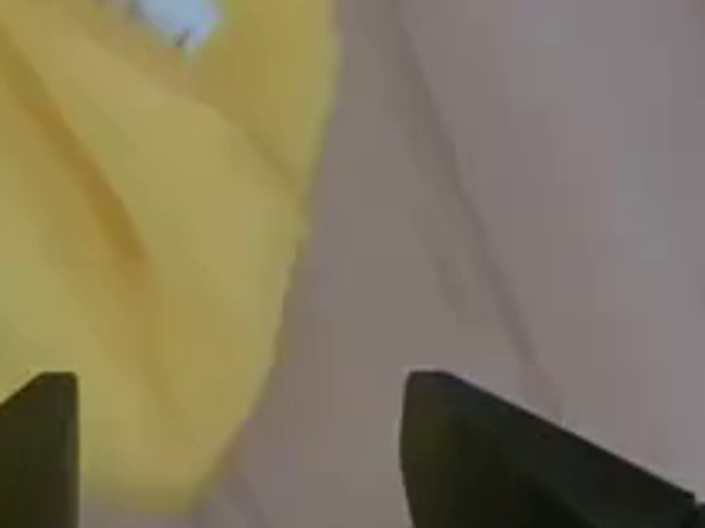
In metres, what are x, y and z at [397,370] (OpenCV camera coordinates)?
(0.007, 0.020, 0.206)

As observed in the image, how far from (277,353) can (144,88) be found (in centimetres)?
5.4

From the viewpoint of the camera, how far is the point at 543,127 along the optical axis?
21.4 cm

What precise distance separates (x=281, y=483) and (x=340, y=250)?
44 millimetres

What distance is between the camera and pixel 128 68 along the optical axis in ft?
0.60

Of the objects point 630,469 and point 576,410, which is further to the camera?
point 576,410

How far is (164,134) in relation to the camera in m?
0.18

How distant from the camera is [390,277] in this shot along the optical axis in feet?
0.67

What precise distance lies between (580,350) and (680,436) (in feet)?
0.09

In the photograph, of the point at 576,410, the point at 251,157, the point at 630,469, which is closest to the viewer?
the point at 630,469

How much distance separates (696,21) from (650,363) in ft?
0.22

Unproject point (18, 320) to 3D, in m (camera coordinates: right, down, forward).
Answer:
(-0.058, 0.010, 0.182)

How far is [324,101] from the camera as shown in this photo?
199 millimetres

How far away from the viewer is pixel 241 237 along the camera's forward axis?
19.2 cm

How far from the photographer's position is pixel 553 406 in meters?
0.22

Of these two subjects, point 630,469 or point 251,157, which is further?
point 251,157

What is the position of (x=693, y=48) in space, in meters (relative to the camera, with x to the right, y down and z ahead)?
(0.064, -0.042, 0.225)

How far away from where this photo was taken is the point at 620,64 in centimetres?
21.9

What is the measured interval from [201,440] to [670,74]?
115 mm

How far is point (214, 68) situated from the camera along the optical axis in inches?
7.49

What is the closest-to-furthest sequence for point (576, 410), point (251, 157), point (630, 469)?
point (630, 469) < point (251, 157) < point (576, 410)

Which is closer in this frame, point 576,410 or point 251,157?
point 251,157

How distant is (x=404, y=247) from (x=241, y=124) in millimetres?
39
